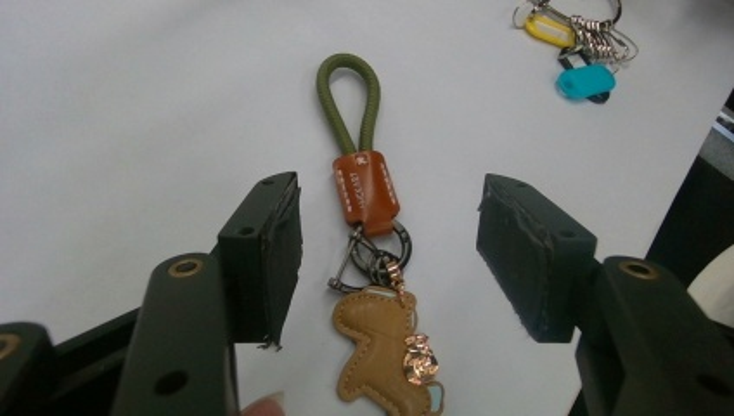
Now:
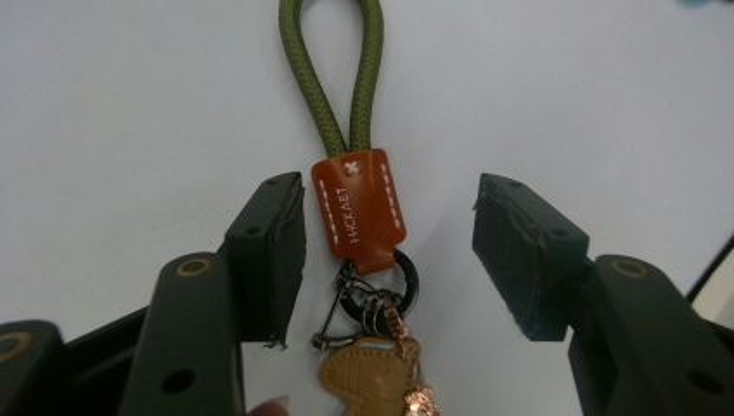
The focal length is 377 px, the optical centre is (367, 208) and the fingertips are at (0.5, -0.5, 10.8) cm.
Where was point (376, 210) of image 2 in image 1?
[378, 189]
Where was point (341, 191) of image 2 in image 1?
[354, 175]
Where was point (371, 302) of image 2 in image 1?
[375, 258]
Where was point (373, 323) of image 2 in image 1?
[377, 274]
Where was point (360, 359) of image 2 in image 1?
[367, 302]
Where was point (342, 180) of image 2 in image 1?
[354, 168]
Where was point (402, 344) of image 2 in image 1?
[401, 293]
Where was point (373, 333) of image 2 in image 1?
[377, 283]
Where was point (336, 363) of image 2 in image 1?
[347, 304]
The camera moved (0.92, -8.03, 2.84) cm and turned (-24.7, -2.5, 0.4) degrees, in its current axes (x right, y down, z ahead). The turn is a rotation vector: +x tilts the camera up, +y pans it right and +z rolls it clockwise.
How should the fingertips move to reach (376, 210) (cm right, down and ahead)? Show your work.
Match in image 1: (378, 189)
Lens distortion: small
Without the rotation = (378, 189) rotated by (24.7, 2.5, -0.4) degrees = (396, 11)
Disparity in y = 11 - 210 = -199 px
Pixels from centre = 11 - 208 = -197 px
Depth = (focal length * move down - pixels from centre * move ahead) / disparity = (377 * (-8.03) - (-197) * 2.84) / (-199) = (-3027.31 - (-559.48)) / (-199) = -2467.83 / (-199) = 12.4 cm
Right of the camera = (x - centre x) * depth / focal length = (376 - 367) * 12.4 / 377 = 0.3 cm
Down from the camera = (y - centre y) * depth / focal length = (210 - 208) * 12.4 / 377 = 0.1 cm
Offset = (right, down, depth) - fingertips = (0.3, 0.1, 12.4) - (0.5, -0.5, 10.8) = (-0.2, 0.6, 1.6) cm
Would closing now pinch that exact spot? maybe
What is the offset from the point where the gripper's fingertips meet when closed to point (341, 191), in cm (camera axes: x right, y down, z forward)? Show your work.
Match in image 1: (354, 175)
Lens distortion: small
Without the rotation = (354, 175) rotated by (24.7, 2.5, -0.4) degrees = (369, -7)
Disparity in y = -7 - 191 = -198 px
Pixels from centre = -7 - 208 = -215 px
Depth = (focal length * move down - pixels from centre * move ahead) / disparity = (377 * (-8.03) - (-215) * 2.84) / (-198) = (-3027.31 - (-610.6)) / (-198) = -2416.71 / (-198) = 12.2 cm
Right of the camera = (x - centre x) * depth / focal length = (341 - 367) * 12.2 / 377 = -0.8 cm
Down from the camera = (y - centre y) * depth / focal length = (191 - 208) * 12.2 / 377 = -0.6 cm
Offset = (right, down, depth) - fingertips = (-0.8, -0.6, 12.2) - (0.5, -0.5, 10.8) = (-1.3, -0.1, 1.4) cm
Would closing now pinch that exact spot? maybe
